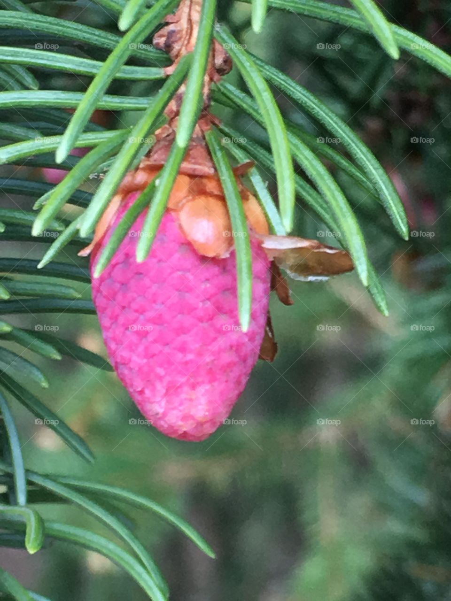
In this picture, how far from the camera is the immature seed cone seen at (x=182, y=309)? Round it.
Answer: 0.08 m
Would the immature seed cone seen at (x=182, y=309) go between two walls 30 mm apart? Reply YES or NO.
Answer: YES
